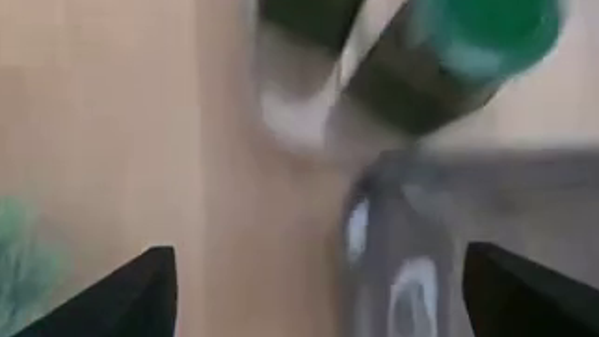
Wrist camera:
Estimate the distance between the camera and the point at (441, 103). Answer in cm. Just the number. 21.8
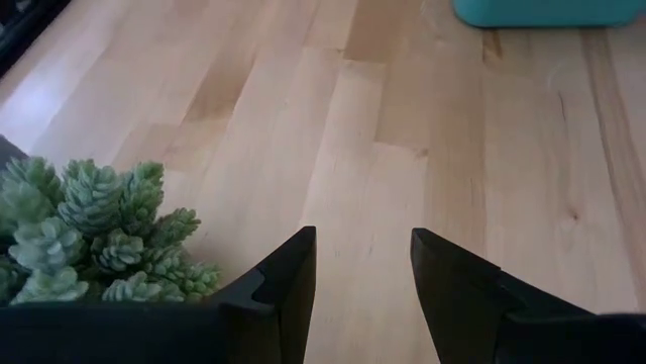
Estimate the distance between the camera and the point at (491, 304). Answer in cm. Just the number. 6.1
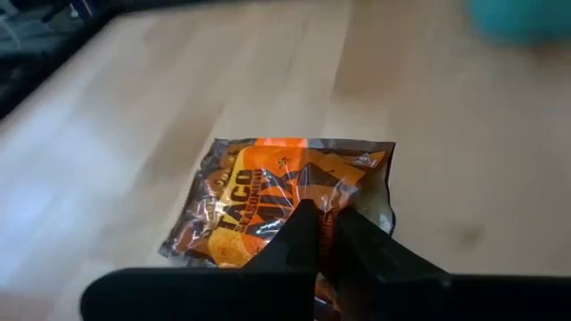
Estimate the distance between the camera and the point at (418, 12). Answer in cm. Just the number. 27.2
